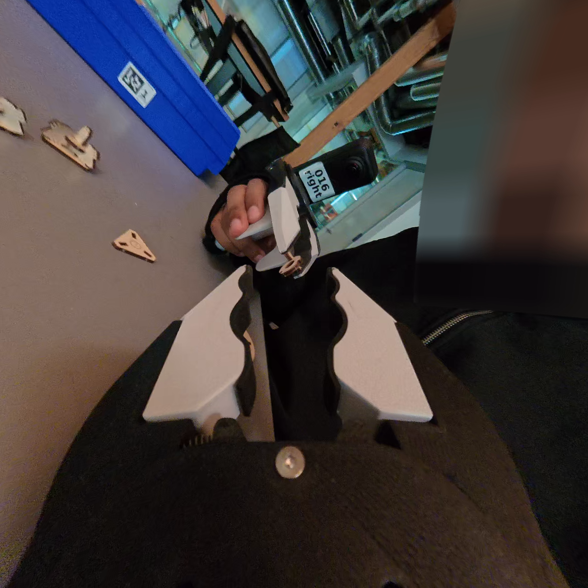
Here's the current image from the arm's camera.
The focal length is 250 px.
The spot at pixel column 299, row 24 and the spot at pixel column 347, row 304: which one is nearer to the camera? The spot at pixel column 347, row 304
What is the depth value of the spot at pixel column 325, row 472? 0.049 m
How far does the spot at pixel column 233, row 378 lie from the point of view of this shot? 0.071 m
